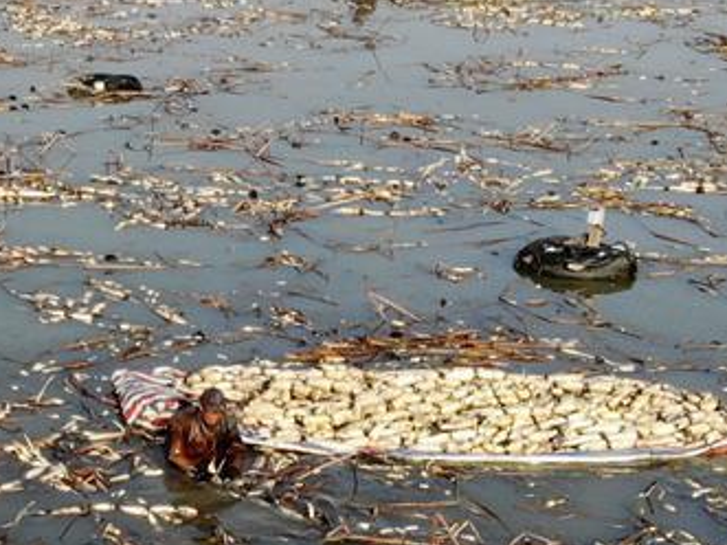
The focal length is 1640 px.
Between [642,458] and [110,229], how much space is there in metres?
4.22

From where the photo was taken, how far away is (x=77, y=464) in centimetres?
772

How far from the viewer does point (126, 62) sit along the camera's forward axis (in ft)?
48.3

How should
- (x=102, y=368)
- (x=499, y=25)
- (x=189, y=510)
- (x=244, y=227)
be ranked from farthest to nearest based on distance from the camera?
(x=499, y=25)
(x=244, y=227)
(x=102, y=368)
(x=189, y=510)

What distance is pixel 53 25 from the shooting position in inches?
633

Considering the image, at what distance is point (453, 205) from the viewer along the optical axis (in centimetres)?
1123

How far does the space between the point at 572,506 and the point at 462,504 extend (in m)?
0.50

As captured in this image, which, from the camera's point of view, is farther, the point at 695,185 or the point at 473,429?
the point at 695,185

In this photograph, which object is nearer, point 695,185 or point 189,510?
point 189,510

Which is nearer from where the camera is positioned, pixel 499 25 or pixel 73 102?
pixel 73 102

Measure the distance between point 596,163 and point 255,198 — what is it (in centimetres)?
268

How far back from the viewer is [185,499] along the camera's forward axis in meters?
7.45

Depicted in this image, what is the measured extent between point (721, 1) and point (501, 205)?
25.0ft

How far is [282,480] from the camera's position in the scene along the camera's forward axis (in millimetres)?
7607

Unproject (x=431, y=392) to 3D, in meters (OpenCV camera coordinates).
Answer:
(0.34, 0.59, 8.27)

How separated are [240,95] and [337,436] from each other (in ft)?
20.9

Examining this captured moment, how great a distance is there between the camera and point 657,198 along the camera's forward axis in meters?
11.5

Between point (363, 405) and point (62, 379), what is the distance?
161cm

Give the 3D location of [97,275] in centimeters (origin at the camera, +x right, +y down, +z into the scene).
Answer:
(-160, 2, 991)

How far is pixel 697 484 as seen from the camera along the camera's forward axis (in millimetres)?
7713

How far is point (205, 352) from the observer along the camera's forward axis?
889cm

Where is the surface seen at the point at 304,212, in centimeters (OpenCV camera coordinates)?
(-40, -41, 1101)

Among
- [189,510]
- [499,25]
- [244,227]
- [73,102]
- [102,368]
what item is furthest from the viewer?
[499,25]
